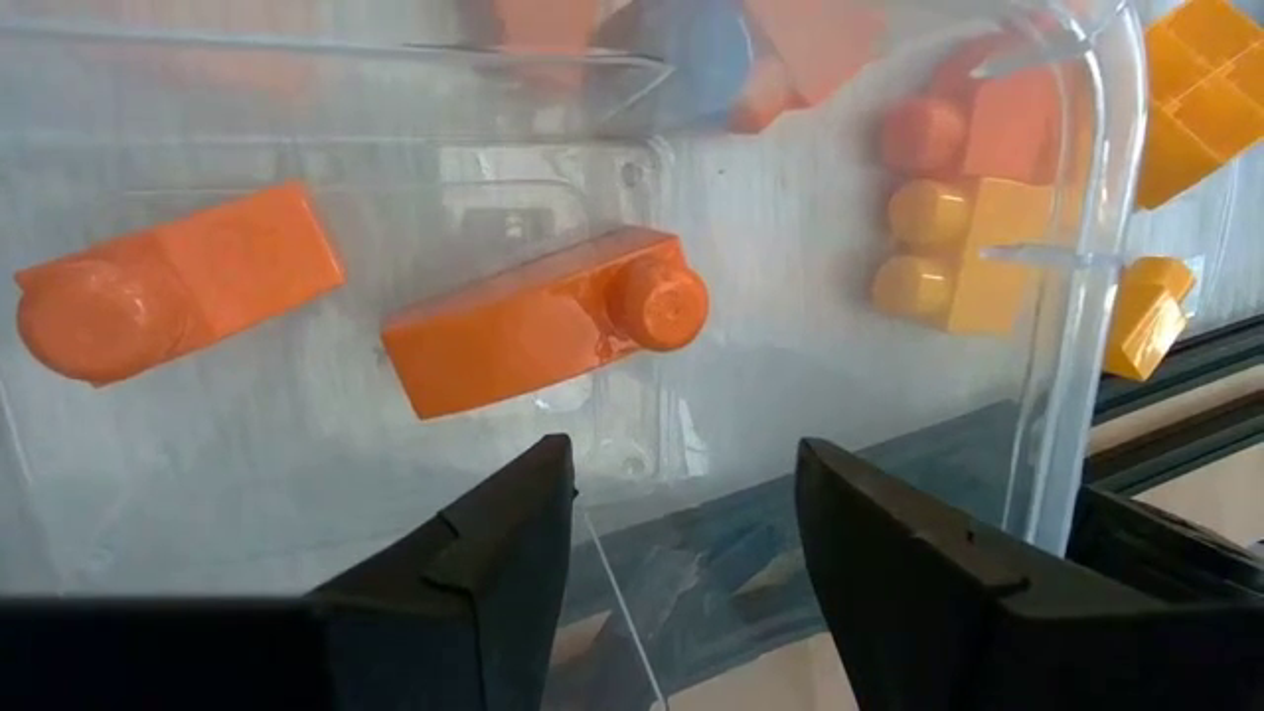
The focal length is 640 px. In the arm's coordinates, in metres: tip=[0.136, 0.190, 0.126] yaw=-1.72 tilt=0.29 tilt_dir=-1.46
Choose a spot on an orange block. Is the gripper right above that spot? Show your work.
Orange block: at (607, 299)
Spot straight below the gripper: (580, 337)
Gap right in the picture ≈ 0.009 m
Gap up in the picture ≈ 0.010 m
Picture right, in the arm's axes = (cos(yaw), sin(yaw)) = (cos(-1.72), sin(-1.72)) = (-0.149, -0.989)
Picture up, in the arm's axes = (-sin(yaw), cos(yaw)) = (0.989, -0.149)
Move = gap right × picture right + gap up × picture up = 0.009 × (-0.149, -0.989) + 0.010 × (0.989, -0.149) = (0.009, -0.010) m
Target = tip + move = (0.136, 0.190) + (0.009, -0.010) = (0.145, 0.180) m
Distance to move = √(0.009² + (-0.010)²) = 0.013 m
Lined up (within 0.02 m)? 0.013 < 0.02, so yes
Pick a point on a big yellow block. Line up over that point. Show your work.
Big yellow block: at (941, 287)
Spot straight below the gripper: (580, 337)
Gap right in the picture ≈ 0.157 m
Gap up in the picture ≈ 0.001 m
Picture right, in the arm's axes = (cos(yaw), sin(yaw)) = (cos(-1.72), sin(-1.72)) = (-0.149, -0.989)
Picture up, in the arm's axes = (-sin(yaw), cos(yaw)) = (0.989, -0.149)
Move = gap right × picture right + gap up × picture up = 0.157 × (-0.149, -0.989) + 0.001 × (0.989, -0.149) = (-0.022, -0.155) m
Target = tip + move = (0.136, 0.190) + (-0.022, -0.155) = (0.114, 0.035) m
Distance to move = √((-0.022)² + (-0.155)²) = 0.157 m
Already lined up (within 0.02 m)? 0.157 ≥ 0.02, so no
